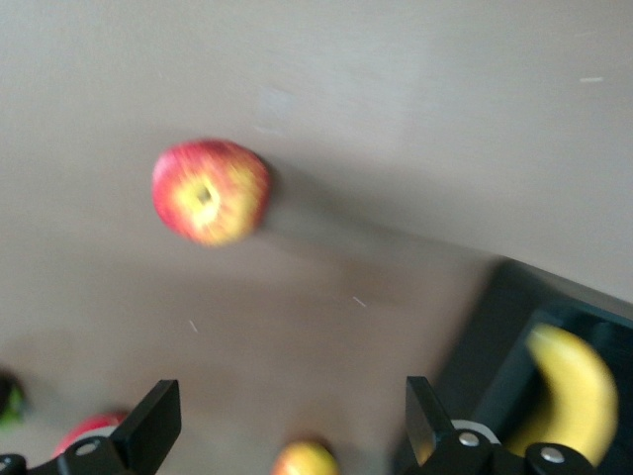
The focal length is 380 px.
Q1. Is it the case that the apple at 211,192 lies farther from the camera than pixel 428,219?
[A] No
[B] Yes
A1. [A]

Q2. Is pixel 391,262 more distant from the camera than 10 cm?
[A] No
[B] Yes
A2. [B]

